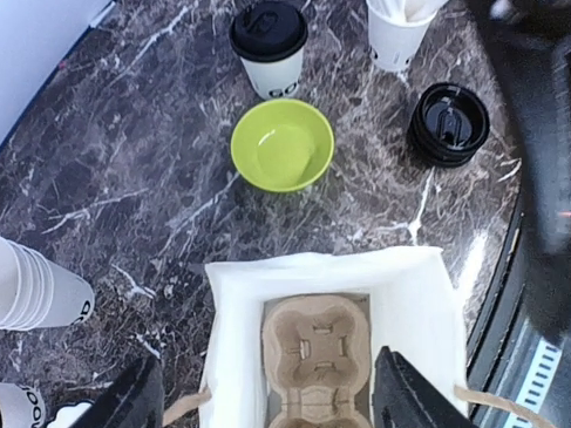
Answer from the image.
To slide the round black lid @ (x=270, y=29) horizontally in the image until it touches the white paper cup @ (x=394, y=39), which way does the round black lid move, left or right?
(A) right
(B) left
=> (A) right
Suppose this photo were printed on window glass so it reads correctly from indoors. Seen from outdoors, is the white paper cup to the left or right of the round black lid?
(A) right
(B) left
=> (B) left
